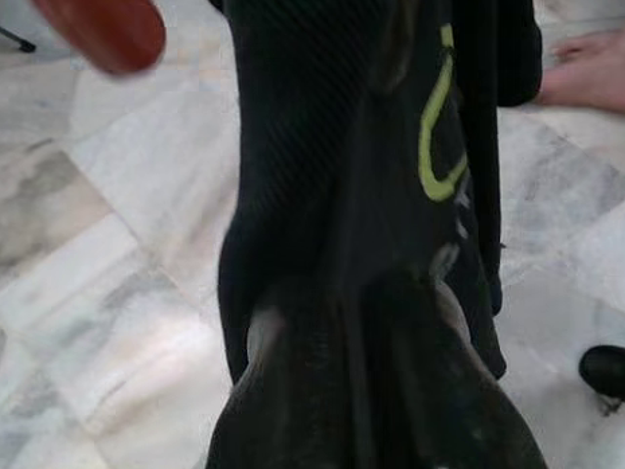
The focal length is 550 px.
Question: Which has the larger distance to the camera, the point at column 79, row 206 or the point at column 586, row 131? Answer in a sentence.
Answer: I think the point at column 79, row 206.

